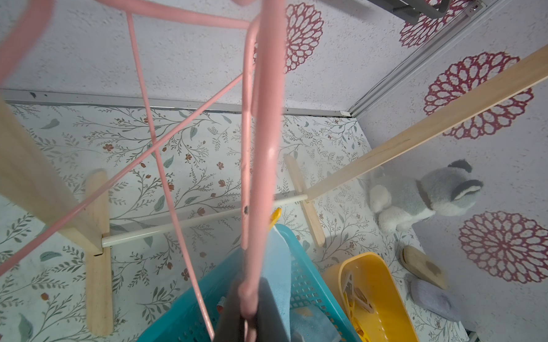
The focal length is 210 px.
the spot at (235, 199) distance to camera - 16.8in.
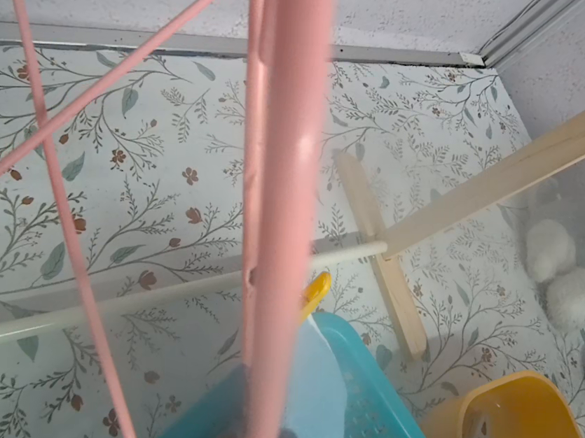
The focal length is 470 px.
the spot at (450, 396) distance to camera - 19.5in.
